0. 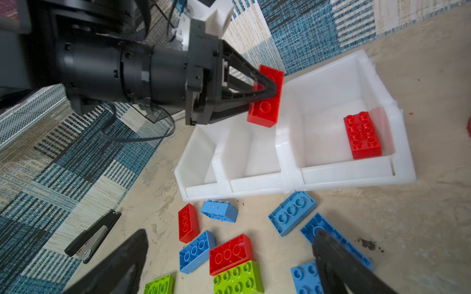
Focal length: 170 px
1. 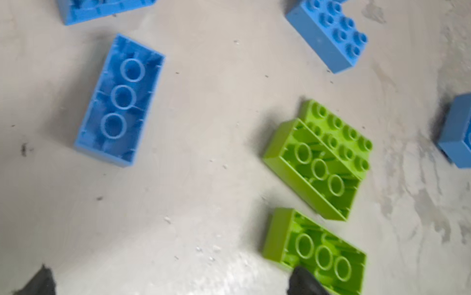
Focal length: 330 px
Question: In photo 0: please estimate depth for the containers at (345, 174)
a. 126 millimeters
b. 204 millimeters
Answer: b

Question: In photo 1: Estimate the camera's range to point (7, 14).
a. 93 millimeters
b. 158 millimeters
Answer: b

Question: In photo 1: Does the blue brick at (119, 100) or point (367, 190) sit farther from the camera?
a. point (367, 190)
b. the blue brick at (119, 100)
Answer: a

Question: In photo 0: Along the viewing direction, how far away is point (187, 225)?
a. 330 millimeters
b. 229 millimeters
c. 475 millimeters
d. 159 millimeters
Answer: a

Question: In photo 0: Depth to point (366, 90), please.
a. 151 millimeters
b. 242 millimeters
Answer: b

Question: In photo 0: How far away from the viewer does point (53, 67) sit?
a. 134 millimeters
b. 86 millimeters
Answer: a

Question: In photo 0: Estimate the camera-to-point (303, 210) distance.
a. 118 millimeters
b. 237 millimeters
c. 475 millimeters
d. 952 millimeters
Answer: b

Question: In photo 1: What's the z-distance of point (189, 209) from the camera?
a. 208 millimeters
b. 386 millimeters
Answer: a

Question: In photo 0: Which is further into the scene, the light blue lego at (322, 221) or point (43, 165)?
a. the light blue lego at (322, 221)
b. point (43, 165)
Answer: b

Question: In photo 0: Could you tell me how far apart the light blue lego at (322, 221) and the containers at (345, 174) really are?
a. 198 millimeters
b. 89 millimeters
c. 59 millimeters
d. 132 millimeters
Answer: c

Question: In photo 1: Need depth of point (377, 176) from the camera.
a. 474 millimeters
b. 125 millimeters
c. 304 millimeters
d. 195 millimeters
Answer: c

